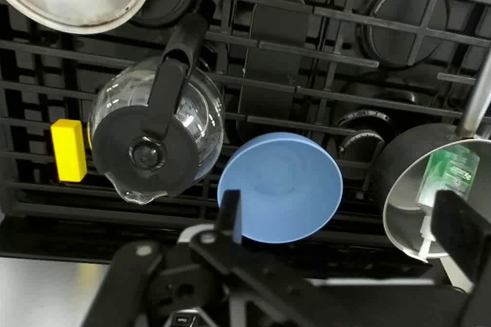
Along the camera's viewing axis, the yellow block is 18.4 inches out.
From one end to the other, the yellow block is roughly 3.3 inches.
